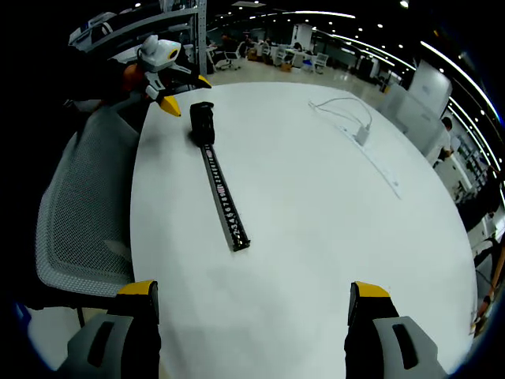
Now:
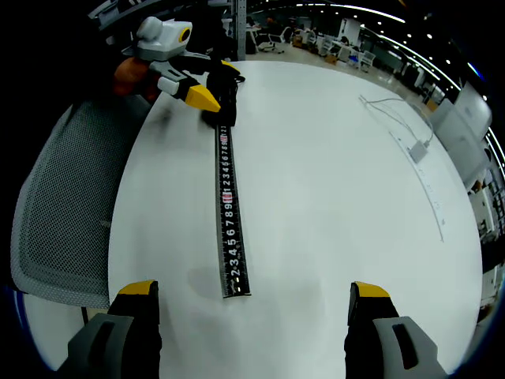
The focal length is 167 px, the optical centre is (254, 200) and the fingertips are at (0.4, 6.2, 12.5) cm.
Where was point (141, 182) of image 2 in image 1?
[148, 196]
